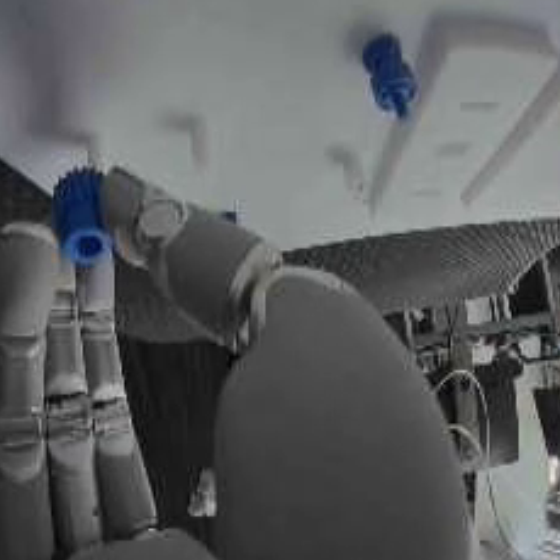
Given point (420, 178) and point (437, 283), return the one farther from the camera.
I think point (437, 283).
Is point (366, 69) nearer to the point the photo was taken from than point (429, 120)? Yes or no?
yes
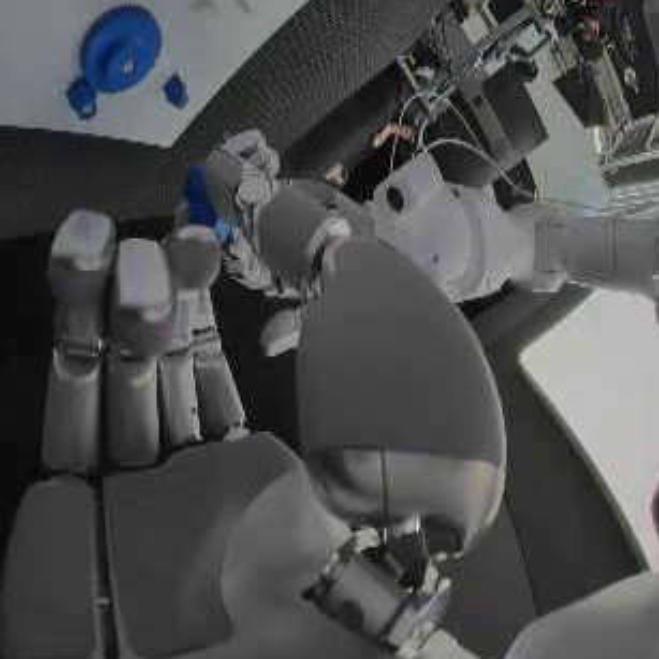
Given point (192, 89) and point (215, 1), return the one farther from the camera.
I think point (192, 89).
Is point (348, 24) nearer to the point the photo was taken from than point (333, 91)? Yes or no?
yes
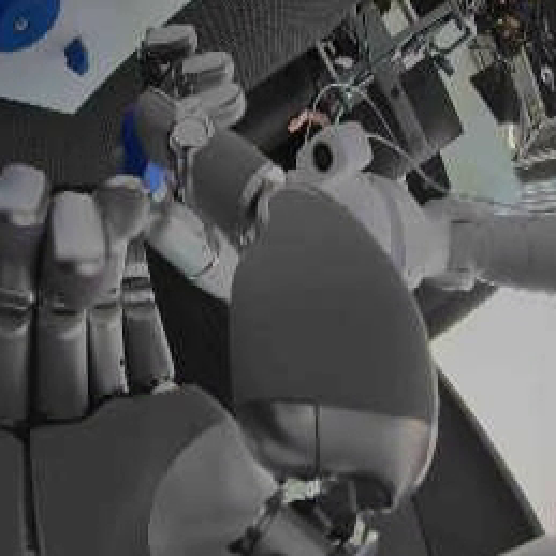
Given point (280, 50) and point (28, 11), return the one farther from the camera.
I think point (280, 50).
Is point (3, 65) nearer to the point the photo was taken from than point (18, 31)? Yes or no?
no
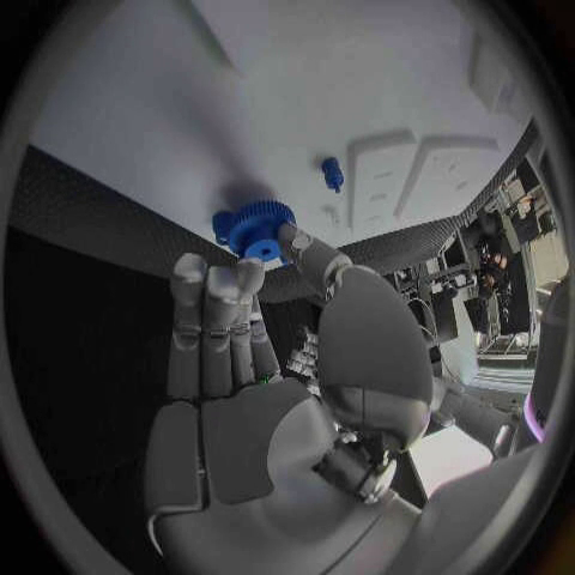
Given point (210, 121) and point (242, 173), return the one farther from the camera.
I think point (242, 173).
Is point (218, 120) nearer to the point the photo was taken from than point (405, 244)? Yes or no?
yes
